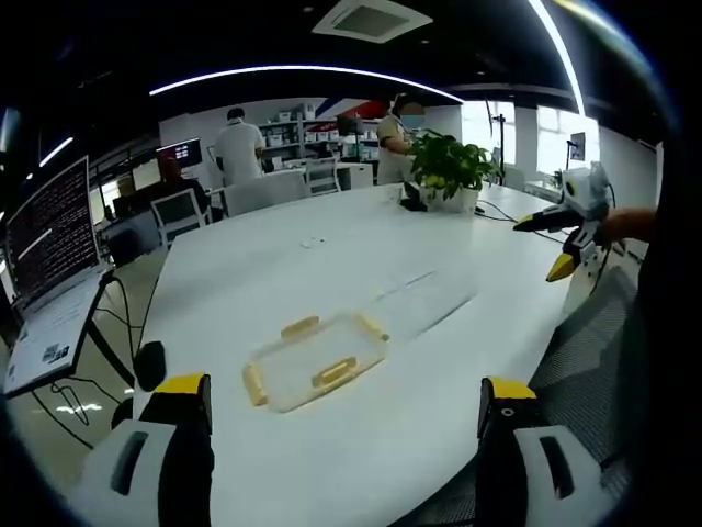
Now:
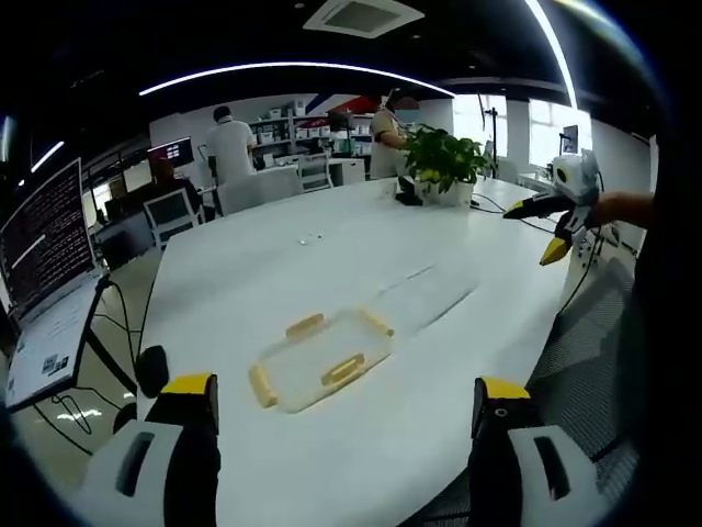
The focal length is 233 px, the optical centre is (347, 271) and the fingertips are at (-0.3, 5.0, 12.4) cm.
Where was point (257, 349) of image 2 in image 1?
[252, 349]
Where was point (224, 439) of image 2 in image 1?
[217, 437]
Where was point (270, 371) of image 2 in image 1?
[263, 371]
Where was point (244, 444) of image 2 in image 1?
[236, 441]
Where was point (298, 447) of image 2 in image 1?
[287, 446]
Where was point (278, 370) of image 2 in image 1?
[271, 370]
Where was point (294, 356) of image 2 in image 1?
[288, 356]
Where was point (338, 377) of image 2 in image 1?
[329, 379]
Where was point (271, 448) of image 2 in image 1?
[260, 446]
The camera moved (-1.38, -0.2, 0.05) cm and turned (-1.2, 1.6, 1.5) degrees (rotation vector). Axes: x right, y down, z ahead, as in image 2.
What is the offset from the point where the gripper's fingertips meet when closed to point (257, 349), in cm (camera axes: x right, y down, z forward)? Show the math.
Match in image 1: (252, 349)
Lens distortion: small
With the camera's turn undone = (252, 349) rotated by (1.2, -1.6, -1.5) degrees = (247, 347)
Shift in x = 247 - 257 = -10 px
Pixels from centre = 247 - 347 = -100 px
Depth = (focal length × move right - pixels from centre × move ahead) / shift = (233 × (-1.38) - (-100) × 0.05) / (-10) = (-321.54 - (-5)) / (-10) = -316.54 / (-10) = 31.7 cm
Right of the camera ≈ -13.5 cm
Down from the camera ≈ 11.7 cm
Offset = (right, down, depth) - fingertips = (-13.5, 11.7, 31.7) - (-0.3, 5.0, 12.4) = (-13.2, 6.7, 19.3) cm
If I closed now, would that point be between the fingertips? no
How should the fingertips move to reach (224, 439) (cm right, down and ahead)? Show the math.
Match in image 1: (217, 437)
Lens distortion: too large to triangulate
Estimated depth ≈ 18.6 cm
Right of the camera ≈ -14.1 cm
Down from the camera ≈ 19.2 cm
Offset = (right, down, depth) - fingertips = (-14.1, 19.2, 18.6) - (-0.3, 5.0, 12.4) = (-13.8, 14.2, 6.2) cm
If I closed now, would that point be between the fingertips? no
